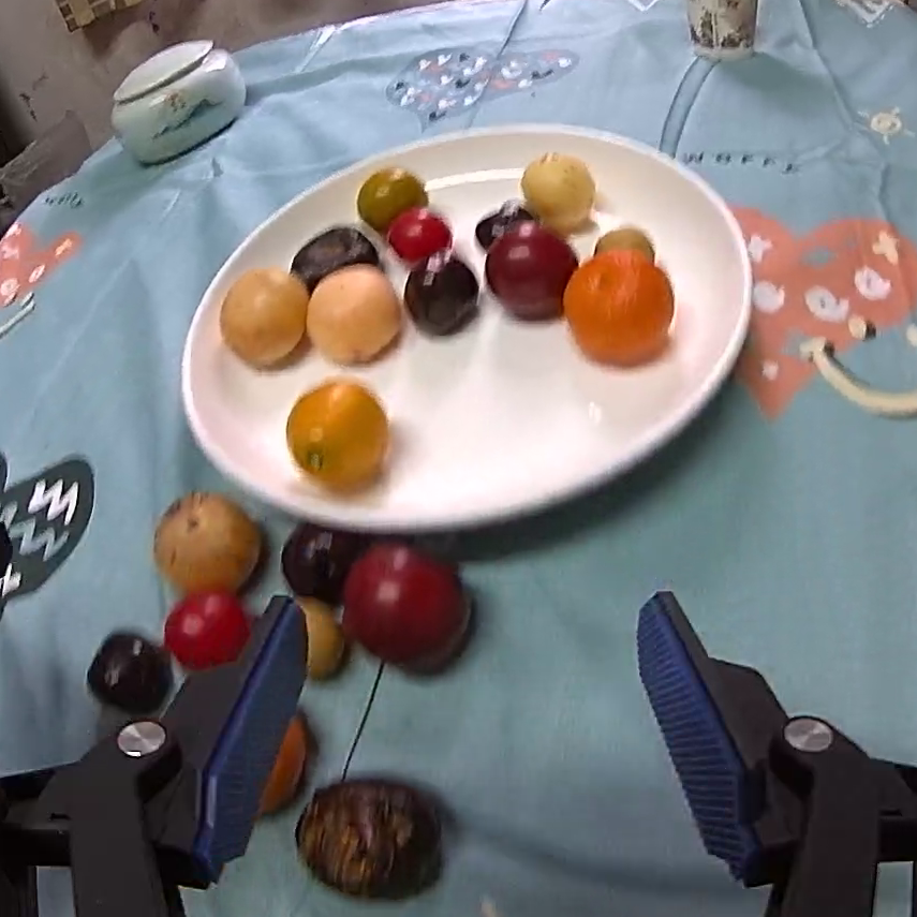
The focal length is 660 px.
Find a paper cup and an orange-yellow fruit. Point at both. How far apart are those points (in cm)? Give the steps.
Paper cup: at (719, 5), depth ≈ 40.9 cm
Orange-yellow fruit: at (338, 434), depth ≈ 23.6 cm
Difference across the image ≈ 41.5 cm
Depth difference = 40.9 - 23.6 = 17.3 cm
Total distance = √(difference across the image² + depth difference²) = √(41.5² + 17.3²) = 45.0 cm
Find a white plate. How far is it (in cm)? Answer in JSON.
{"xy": [572, 448], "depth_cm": 24.5}
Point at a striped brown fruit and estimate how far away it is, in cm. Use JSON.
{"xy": [370, 840], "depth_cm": 16.0}
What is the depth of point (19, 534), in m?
0.286
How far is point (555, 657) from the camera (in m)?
0.205
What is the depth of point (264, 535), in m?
0.256
